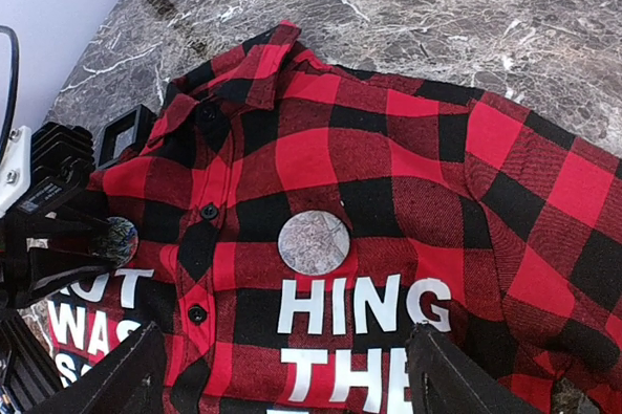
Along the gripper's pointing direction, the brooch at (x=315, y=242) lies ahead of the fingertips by eleven centimetres.
